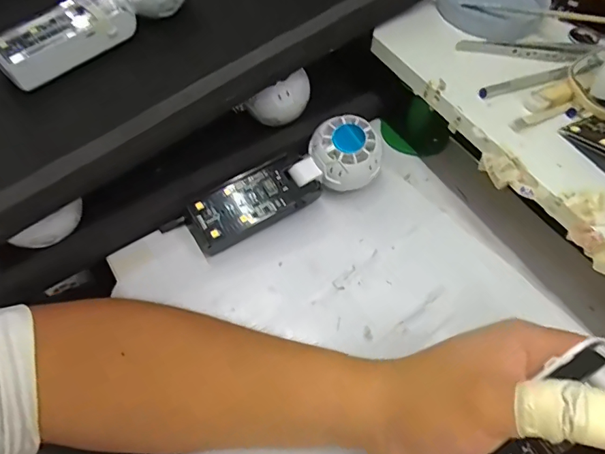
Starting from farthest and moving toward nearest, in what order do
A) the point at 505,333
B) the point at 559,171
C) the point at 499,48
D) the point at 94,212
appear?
the point at 499,48
the point at 94,212
the point at 559,171
the point at 505,333

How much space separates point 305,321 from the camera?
34.9cm

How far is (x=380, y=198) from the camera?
1.356 ft

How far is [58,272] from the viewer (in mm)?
360

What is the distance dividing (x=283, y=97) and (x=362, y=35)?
9.1 cm

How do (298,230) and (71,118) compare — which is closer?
(298,230)

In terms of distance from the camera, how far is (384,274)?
1.207 feet

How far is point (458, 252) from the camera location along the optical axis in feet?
1.25

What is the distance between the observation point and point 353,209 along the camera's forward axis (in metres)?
0.40

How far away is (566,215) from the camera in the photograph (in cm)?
30.8

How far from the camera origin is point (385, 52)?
0.41 metres

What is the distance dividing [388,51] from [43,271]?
0.34 meters

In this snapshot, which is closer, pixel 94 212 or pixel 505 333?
pixel 505 333

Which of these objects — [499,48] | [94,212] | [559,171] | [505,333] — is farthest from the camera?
[499,48]

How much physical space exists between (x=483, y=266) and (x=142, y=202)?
28.5cm

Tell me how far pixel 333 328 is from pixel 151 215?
17.6 centimetres

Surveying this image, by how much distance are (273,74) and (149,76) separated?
0.545 feet

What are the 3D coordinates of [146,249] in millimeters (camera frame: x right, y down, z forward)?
(-130, 19, 386)

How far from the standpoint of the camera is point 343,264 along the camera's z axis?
1.218ft

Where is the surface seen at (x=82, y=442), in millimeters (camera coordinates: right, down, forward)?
(-136, 133, 286)

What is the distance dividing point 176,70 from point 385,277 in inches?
12.67

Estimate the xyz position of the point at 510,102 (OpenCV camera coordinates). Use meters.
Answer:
(0.167, -0.100, 0.362)

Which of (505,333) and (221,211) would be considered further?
(221,211)
